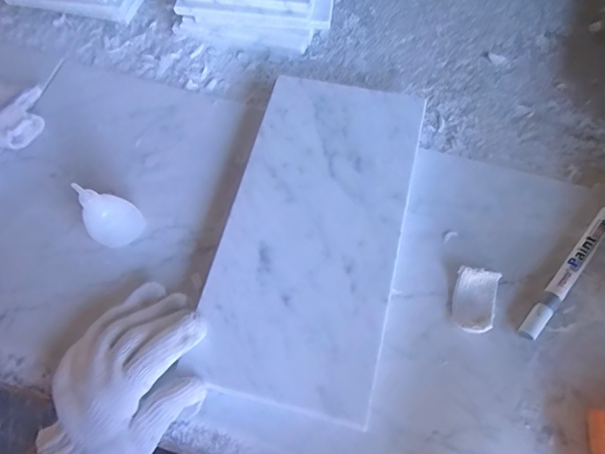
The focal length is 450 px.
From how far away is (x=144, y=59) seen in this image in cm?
53.1

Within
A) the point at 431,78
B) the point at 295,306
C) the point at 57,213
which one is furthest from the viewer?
the point at 431,78

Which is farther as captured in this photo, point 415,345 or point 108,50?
point 108,50

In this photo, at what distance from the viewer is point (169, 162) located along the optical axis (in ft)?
1.516

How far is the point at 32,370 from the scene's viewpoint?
1.307 ft

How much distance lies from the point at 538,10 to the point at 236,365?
0.528m

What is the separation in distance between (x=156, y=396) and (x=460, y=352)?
24.4 centimetres

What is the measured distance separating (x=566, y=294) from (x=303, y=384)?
23.6 cm

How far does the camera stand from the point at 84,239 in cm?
42.9

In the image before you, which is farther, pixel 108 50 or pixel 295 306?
pixel 108 50

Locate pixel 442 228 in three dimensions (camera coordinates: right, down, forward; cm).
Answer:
(12.9, 0.1, 41.5)

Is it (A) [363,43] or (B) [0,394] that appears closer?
(A) [363,43]

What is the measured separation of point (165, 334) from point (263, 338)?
76 millimetres

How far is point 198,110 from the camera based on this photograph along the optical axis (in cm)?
48.8

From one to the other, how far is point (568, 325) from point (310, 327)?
21.5 cm

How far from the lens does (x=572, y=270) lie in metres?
0.380

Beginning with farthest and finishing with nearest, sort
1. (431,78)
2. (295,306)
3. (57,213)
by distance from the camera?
(431,78) → (57,213) → (295,306)

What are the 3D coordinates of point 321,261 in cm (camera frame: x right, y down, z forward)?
(1.6, 2.9, 37.8)

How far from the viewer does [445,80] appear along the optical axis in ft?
1.634

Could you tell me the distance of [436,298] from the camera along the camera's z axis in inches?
15.27

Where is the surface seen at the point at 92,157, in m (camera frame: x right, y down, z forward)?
(-0.220, -0.072, 0.471)

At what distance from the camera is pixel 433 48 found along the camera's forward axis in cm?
51.8

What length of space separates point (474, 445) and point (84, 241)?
383mm
